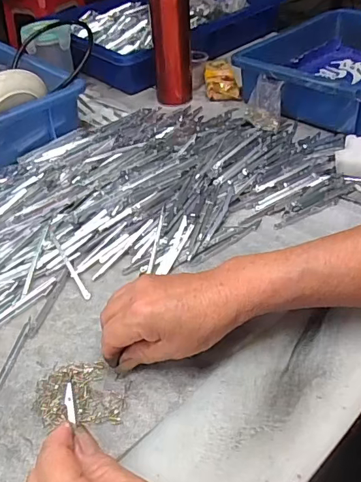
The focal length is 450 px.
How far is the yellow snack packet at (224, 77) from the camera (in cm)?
75.8
